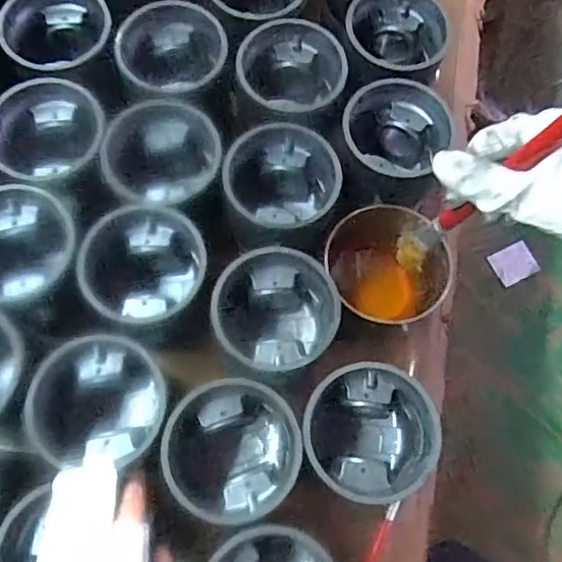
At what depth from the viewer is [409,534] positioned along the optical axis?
451mm

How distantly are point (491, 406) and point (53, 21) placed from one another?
1.22 metres

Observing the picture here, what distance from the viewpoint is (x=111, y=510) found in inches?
13.29

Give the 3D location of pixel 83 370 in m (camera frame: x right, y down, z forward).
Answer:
(-0.139, 0.063, 0.400)

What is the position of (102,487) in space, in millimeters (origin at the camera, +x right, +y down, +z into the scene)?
(-110, 127, 350)

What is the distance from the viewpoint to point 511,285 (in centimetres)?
148.0

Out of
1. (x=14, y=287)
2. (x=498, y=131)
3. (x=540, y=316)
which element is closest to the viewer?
(x=498, y=131)

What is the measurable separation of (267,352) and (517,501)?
1.10 m

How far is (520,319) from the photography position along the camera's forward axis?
1.42 meters

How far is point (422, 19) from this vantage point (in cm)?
51.1

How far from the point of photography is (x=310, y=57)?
49.5 centimetres

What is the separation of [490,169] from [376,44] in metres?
0.26

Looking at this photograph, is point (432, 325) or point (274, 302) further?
point (432, 325)

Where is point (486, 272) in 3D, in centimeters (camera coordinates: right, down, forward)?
(54.7, -2.3, 150.9)

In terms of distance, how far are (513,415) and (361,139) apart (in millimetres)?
1056

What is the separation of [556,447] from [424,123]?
1.13 meters

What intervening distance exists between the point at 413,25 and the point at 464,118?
130 millimetres

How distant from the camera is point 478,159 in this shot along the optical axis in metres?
0.35

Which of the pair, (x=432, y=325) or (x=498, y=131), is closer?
(x=498, y=131)

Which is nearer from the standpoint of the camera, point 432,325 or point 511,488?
point 432,325

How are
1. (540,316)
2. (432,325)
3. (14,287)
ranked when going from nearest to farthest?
1. (14,287)
2. (432,325)
3. (540,316)

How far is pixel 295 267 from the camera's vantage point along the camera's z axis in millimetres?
432

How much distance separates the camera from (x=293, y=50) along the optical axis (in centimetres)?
49.6
